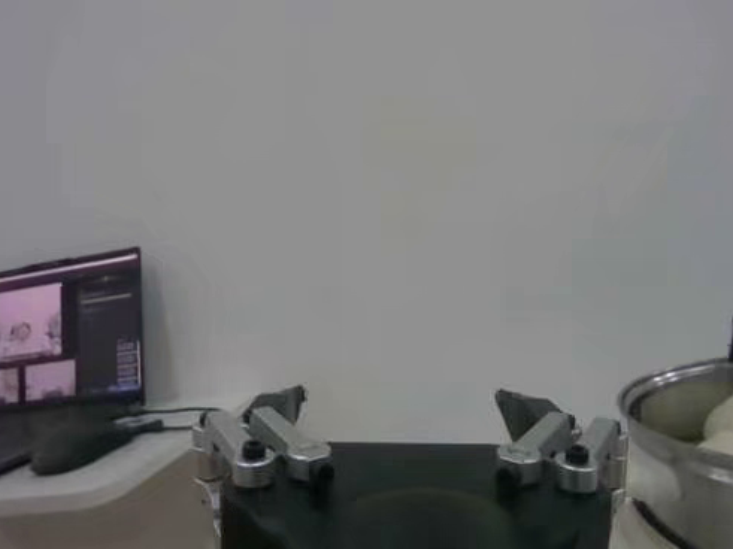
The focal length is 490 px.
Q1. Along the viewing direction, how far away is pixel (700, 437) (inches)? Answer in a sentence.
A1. Looking through the camera, pixel (700, 437) is about 17.4 in away.

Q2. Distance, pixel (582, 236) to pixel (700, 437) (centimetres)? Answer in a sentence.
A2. The real-world distance between pixel (582, 236) and pixel (700, 437) is approximately 30.8 cm.

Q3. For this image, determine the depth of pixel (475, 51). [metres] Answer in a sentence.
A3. The estimated depth of pixel (475, 51) from the camera is 0.713 m.

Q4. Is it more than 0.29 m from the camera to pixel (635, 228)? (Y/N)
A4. Y

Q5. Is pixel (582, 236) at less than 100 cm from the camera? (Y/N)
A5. Y

